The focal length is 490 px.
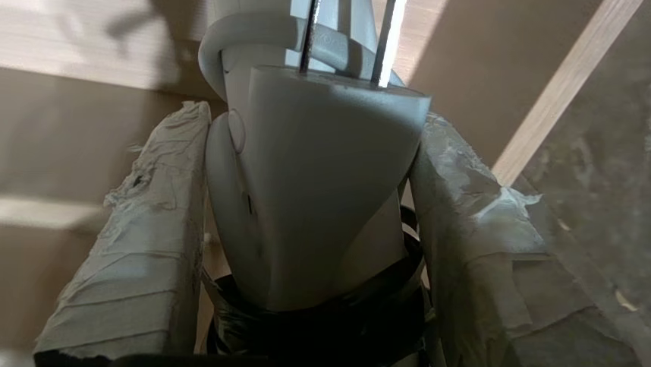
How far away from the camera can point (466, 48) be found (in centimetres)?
28.7

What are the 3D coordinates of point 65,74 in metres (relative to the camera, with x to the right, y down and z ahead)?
(-0.166, -0.069, 0.293)

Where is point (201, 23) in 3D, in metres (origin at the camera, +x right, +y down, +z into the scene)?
(-0.078, -0.100, 0.296)

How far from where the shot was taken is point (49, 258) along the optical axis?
0.754ft

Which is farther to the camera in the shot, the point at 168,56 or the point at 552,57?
the point at 168,56

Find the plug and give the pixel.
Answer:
(312, 179)

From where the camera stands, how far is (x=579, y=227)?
1.175ft

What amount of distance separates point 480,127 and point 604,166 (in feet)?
0.393

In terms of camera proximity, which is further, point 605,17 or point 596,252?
point 596,252

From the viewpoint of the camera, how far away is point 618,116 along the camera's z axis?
0.333m

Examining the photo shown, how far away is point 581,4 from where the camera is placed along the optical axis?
8.53 inches

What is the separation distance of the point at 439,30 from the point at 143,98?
198mm

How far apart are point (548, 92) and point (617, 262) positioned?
15.3 cm

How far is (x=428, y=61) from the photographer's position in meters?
0.327

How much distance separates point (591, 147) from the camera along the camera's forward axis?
1.155 ft

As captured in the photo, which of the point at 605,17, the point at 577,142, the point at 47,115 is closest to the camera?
the point at 605,17

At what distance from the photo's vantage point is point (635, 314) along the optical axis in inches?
12.58

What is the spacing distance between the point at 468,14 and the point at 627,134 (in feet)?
0.430
